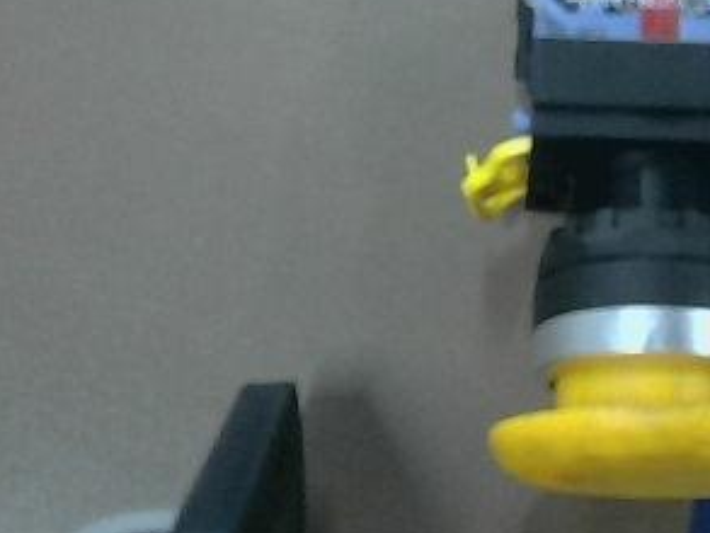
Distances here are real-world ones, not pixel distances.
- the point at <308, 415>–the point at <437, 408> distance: 1.8cm
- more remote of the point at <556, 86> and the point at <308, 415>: the point at <308, 415>
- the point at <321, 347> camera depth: 16.4cm
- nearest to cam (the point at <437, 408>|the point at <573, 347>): the point at <573, 347>
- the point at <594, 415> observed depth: 12.8cm
